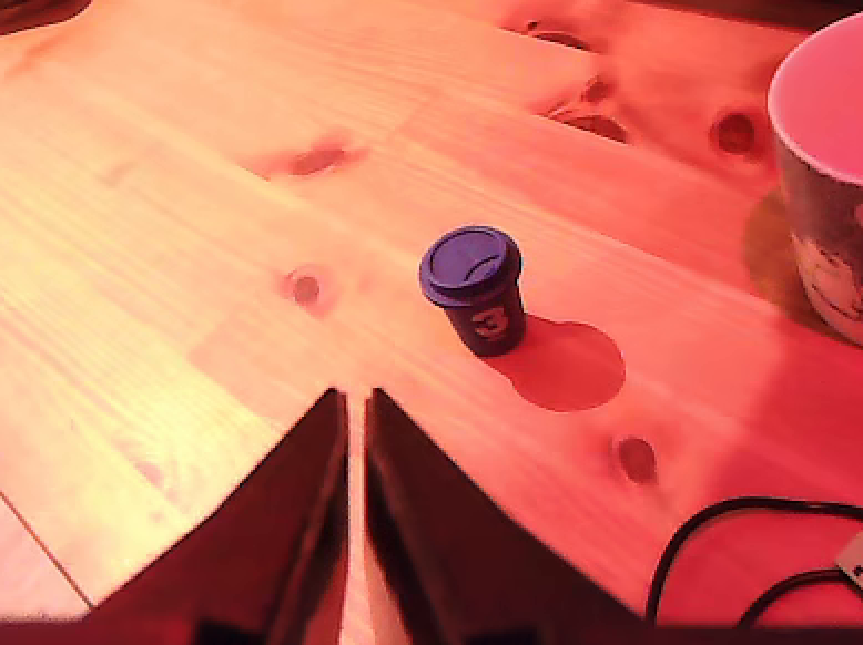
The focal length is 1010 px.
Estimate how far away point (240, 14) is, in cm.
63.8
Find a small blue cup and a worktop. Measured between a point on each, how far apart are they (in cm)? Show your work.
Small blue cup: at (473, 291), depth ≈ 34.7 cm
Worktop: at (171, 182), depth ≈ 53.0 cm
Difference across the image ≈ 14.0 cm
Depth difference = 53.0 - 34.7 = 18.3 cm
Distance = √(difference across the image² + depth difference²) = √(14.0² + 18.3²) = 23.0 cm
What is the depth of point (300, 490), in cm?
10.0
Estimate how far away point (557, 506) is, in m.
0.325
